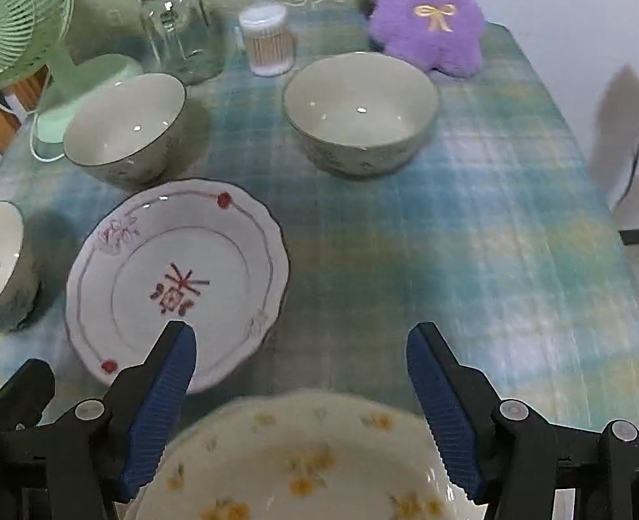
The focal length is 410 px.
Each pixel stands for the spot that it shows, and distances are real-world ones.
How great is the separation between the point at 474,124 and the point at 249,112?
0.764 ft

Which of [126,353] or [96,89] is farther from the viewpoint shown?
[96,89]

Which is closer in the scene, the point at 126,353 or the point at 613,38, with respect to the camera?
the point at 126,353

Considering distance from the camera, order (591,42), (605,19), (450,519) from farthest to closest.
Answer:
(591,42) > (605,19) > (450,519)

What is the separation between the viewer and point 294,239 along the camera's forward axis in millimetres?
319

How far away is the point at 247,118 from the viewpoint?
0.396 m

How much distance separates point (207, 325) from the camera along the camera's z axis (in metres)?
0.281

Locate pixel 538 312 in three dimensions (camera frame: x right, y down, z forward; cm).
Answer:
(16.3, 4.2, 27.0)

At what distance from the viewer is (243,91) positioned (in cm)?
42.1

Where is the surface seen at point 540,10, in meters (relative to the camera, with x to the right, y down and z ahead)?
(0.338, -0.361, 0.452)

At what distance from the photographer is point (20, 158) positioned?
0.409 metres

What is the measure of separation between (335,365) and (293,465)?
7.7 centimetres

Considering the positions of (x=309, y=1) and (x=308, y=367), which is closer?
(x=308, y=367)

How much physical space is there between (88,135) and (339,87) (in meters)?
0.244

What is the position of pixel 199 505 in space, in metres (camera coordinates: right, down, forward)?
(-0.065, 0.141, 0.193)

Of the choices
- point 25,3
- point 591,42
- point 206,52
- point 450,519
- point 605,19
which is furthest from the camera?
point 591,42

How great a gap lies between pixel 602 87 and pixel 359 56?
557 mm

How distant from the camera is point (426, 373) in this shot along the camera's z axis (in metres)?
0.102

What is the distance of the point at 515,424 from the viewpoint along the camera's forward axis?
0.073 meters

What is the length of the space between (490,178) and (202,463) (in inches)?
12.43

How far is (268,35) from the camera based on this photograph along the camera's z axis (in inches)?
15.14

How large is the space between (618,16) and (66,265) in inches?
32.63

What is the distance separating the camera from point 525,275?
0.937ft
